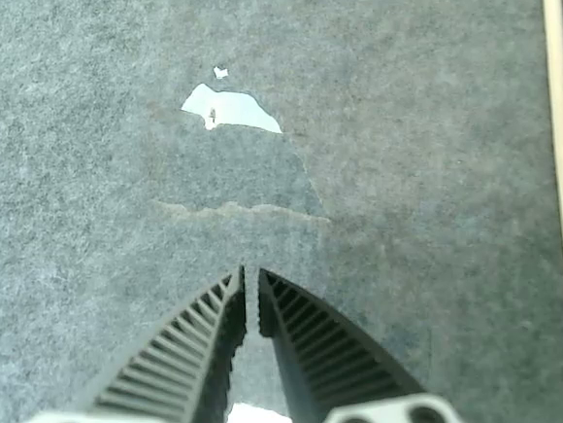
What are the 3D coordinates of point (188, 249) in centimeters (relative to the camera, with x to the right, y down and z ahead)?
(-3.9, 1.6, 18.4)

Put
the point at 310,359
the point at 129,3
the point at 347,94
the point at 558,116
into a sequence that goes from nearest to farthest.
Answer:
the point at 310,359 → the point at 558,116 → the point at 347,94 → the point at 129,3

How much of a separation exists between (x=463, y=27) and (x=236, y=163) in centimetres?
10.6

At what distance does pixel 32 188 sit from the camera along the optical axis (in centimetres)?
21.4

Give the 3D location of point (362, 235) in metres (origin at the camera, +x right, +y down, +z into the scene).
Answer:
(0.031, 0.009, 0.166)

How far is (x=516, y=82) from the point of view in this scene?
0.536 feet

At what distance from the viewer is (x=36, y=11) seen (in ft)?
0.80

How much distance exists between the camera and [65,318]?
0.19m

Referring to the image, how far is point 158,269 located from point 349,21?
0.13 metres

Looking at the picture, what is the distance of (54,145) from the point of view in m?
0.22

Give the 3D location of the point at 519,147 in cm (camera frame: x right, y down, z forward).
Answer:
(8.5, -2.3, 15.8)

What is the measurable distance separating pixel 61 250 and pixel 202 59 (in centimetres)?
10.9

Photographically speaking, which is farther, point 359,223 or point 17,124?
point 17,124

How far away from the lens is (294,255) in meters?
0.17

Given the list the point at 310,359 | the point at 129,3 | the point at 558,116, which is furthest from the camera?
the point at 129,3

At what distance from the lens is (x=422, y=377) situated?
0.15 m

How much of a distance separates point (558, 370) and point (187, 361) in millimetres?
119

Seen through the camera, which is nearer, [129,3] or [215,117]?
[215,117]

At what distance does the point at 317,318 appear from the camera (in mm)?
107

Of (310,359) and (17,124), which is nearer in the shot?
(310,359)

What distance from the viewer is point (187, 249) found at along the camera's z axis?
18.4 centimetres

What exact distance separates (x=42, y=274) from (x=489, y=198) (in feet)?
0.63
